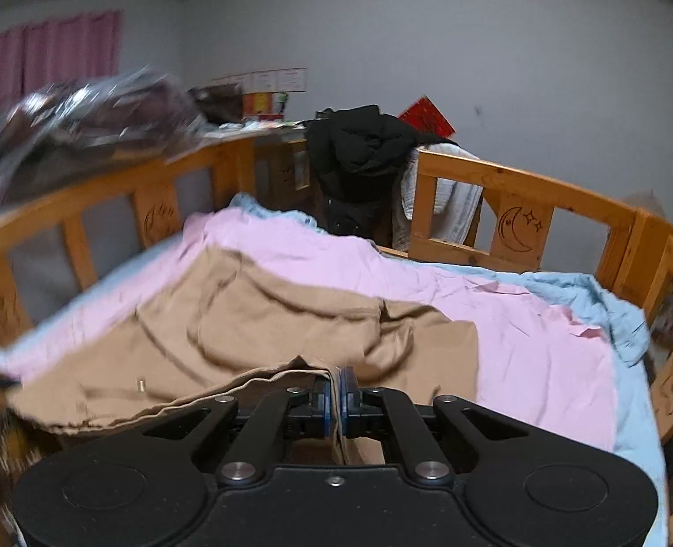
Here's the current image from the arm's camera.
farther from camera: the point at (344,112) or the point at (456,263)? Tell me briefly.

the point at (344,112)

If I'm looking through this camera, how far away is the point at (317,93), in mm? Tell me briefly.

About 2451 mm from the camera.

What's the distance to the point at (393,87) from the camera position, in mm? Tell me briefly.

Roughly 2143 mm from the viewpoint.

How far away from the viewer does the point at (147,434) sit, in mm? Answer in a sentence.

The point at (147,434) sits about 63 mm away.

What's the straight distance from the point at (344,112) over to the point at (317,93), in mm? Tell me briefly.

roughly 1634 mm

